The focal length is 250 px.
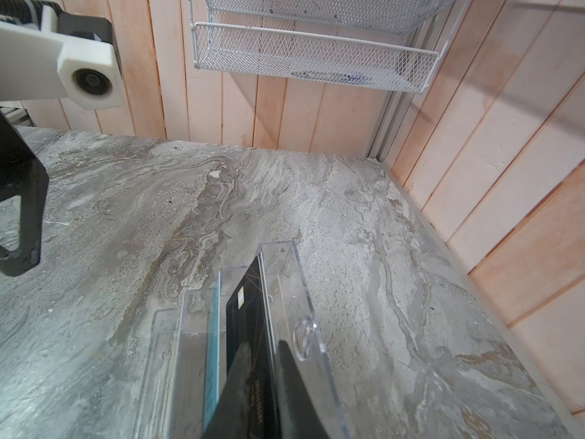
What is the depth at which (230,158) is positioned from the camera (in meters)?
0.42

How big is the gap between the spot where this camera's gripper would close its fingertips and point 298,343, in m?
0.03

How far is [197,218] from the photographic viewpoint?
298mm

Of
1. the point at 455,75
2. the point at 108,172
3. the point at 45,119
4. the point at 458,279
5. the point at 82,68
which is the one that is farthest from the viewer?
the point at 45,119

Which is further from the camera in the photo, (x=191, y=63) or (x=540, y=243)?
(x=191, y=63)

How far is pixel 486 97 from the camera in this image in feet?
1.14

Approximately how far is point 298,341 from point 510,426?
201mm

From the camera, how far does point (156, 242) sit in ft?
0.85

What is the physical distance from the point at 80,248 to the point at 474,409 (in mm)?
376

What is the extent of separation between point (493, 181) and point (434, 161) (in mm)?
102

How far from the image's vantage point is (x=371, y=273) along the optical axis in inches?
11.30

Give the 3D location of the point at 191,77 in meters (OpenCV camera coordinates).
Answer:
(-0.192, -0.250, 0.436)

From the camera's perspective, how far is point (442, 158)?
0.41 metres

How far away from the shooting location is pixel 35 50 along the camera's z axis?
124 millimetres

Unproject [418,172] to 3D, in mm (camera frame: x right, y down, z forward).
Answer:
(212, -78, 453)

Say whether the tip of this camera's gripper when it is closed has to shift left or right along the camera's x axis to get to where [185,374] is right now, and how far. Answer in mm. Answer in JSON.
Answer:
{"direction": "left", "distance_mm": 68}

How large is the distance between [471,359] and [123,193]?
1.367 ft

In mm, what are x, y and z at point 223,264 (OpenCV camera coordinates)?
(-75, 45, 256)

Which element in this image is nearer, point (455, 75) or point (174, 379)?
point (174, 379)

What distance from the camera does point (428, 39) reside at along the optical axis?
381 mm

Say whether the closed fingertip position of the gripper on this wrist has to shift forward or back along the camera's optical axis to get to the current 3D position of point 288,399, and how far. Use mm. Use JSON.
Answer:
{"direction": "back", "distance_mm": 27}

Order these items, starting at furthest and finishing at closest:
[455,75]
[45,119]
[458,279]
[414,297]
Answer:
[45,119], [455,75], [458,279], [414,297]

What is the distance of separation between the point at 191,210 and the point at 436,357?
0.966ft

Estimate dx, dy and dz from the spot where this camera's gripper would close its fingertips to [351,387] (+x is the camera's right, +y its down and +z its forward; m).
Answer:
(0.057, 0.072, 0.104)

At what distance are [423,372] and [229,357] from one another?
17.6 cm

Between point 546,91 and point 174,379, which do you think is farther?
point 546,91

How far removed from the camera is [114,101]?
0.15m
